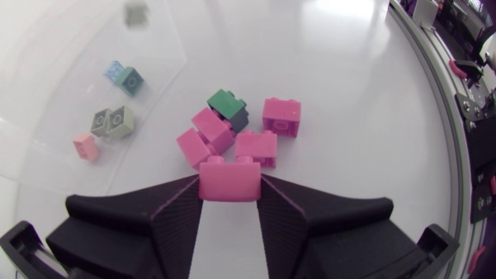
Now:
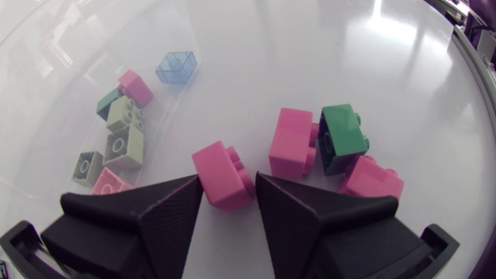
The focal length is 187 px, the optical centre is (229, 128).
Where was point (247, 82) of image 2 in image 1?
[182, 87]
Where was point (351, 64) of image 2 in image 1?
[261, 58]
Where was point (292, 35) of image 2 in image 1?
[217, 41]
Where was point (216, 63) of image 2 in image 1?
[161, 75]
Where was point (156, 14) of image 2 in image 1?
[113, 30]
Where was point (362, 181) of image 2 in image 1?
[242, 141]
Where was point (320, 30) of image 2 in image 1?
[241, 32]
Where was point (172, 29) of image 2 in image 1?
[127, 46]
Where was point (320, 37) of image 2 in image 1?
[239, 39]
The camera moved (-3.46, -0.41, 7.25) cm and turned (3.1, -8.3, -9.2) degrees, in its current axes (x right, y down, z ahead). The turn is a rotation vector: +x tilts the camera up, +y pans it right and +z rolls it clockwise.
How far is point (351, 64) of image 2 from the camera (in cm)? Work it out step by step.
Same point in image 1: (261, 58)
Lens distortion: too large to triangulate
Depth by eye ~ 14.7 cm
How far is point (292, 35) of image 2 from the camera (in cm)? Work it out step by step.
Same point in image 1: (217, 41)
Lens distortion: too large to triangulate
Depth by eye ~ 19.5 cm
